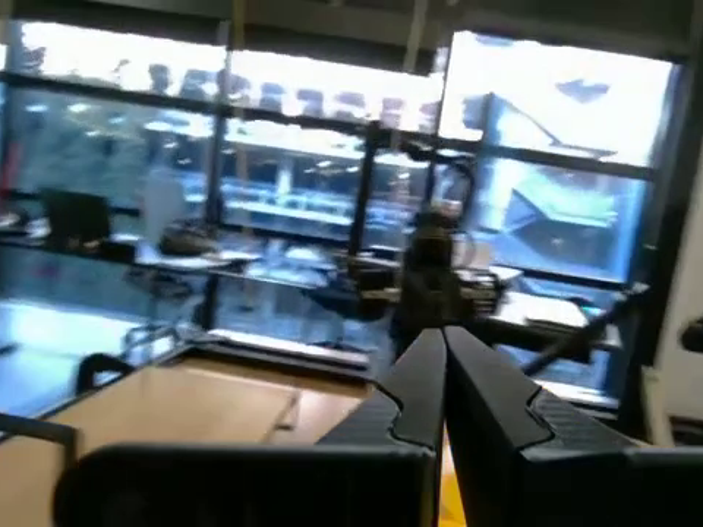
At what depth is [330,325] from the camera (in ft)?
9.196

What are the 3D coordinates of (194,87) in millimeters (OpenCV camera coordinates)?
(-972, -1097, 3021)

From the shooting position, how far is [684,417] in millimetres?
738

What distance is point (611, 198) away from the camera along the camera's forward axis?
9.298 feet

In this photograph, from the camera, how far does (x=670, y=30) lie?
2235 mm

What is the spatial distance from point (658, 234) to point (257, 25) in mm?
2733

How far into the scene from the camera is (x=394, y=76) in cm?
291.0

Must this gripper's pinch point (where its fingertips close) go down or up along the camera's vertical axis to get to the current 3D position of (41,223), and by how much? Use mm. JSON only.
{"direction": "up", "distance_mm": 202}

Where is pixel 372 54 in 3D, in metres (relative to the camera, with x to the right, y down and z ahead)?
(0.129, -1.228, 2.784)

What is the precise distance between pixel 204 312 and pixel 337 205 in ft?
3.829

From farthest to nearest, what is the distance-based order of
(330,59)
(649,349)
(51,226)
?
1. (330,59)
2. (51,226)
3. (649,349)

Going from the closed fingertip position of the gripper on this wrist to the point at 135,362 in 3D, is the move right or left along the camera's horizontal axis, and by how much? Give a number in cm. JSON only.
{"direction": "left", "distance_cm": 31.6}

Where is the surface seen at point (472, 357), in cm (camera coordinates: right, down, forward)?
(2.2, 1.7, 8.3)

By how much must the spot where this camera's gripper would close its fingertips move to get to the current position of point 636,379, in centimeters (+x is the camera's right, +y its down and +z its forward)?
(41.2, 15.6, 57.0)

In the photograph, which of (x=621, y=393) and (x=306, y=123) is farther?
(x=306, y=123)

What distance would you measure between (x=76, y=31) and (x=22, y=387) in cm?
214.9

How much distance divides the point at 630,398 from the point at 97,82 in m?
3.375

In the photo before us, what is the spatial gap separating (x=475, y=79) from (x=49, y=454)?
9.420 feet

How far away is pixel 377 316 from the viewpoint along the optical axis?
632 mm

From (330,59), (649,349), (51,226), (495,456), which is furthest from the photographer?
(330,59)

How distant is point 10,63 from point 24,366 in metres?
1.929

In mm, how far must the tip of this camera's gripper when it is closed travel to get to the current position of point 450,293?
502

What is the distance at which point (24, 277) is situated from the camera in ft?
10.307

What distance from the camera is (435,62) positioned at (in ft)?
9.203

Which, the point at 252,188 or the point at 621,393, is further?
the point at 252,188

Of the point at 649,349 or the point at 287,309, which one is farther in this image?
the point at 287,309

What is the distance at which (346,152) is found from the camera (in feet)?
9.912
